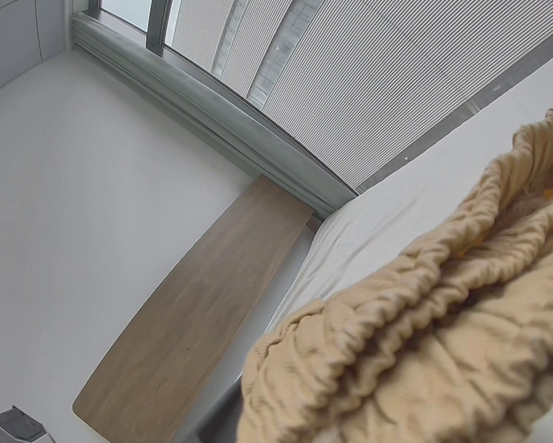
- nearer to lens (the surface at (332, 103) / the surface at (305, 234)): The surface at (332, 103)
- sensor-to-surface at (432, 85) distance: 72 centimeters
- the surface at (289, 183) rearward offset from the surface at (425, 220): 79 centimeters
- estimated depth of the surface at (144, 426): 62 centimeters
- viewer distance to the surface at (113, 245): 95 centimeters
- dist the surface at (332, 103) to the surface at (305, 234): 72 centimeters
